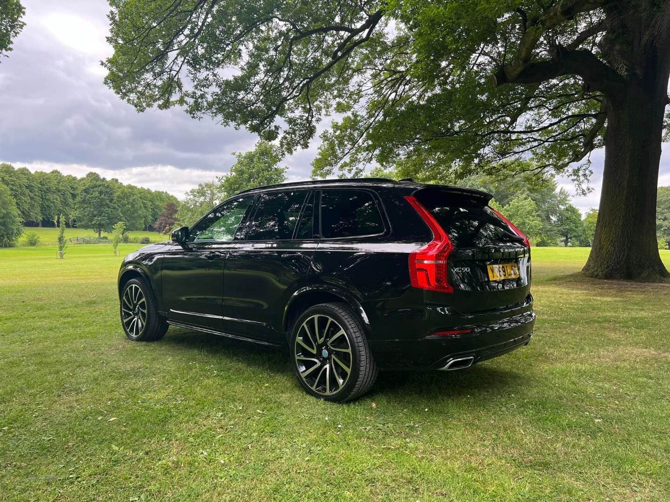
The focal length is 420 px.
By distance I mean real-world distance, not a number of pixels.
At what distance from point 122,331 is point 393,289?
449 centimetres

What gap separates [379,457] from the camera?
2459 millimetres

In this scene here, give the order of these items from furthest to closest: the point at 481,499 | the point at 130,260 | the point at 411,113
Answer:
the point at 411,113, the point at 130,260, the point at 481,499

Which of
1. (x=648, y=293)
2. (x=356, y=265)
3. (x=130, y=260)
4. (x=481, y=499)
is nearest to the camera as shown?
(x=481, y=499)

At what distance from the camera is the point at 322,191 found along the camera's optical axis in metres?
3.81

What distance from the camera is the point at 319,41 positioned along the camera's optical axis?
12.6 meters

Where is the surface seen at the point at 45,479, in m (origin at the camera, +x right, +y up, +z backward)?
(-1.55, -1.23, -2.23)

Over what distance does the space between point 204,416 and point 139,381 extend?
109cm

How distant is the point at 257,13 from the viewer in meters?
10.6

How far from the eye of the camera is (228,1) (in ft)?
33.3

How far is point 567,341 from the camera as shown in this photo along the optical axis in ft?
16.6

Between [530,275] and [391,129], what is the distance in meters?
9.27

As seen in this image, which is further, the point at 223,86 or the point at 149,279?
the point at 223,86

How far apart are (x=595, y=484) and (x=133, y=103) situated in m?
13.8

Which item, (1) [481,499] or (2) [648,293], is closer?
(1) [481,499]

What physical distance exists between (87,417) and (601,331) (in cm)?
596

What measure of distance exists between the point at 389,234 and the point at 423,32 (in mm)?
6496

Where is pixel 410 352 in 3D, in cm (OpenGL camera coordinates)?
(54, -72, -296)

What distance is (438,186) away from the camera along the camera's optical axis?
333 cm

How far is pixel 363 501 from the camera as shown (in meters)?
2.06

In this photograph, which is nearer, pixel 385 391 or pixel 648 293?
pixel 385 391

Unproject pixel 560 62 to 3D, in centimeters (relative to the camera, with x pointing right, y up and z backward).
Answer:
(533, 445, -981)

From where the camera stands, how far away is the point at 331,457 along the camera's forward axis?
2.45m
